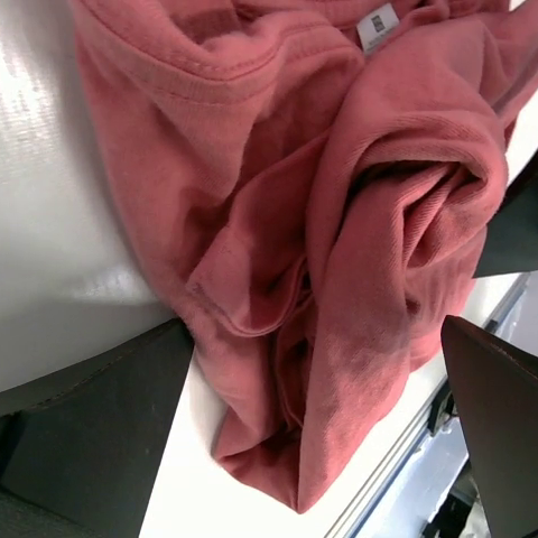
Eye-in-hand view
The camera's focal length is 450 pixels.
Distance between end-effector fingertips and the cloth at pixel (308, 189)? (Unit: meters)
Around 0.049 m

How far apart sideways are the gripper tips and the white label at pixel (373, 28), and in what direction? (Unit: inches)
0.9 in to the right

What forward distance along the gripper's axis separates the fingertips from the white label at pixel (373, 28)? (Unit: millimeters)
Around 88 mm

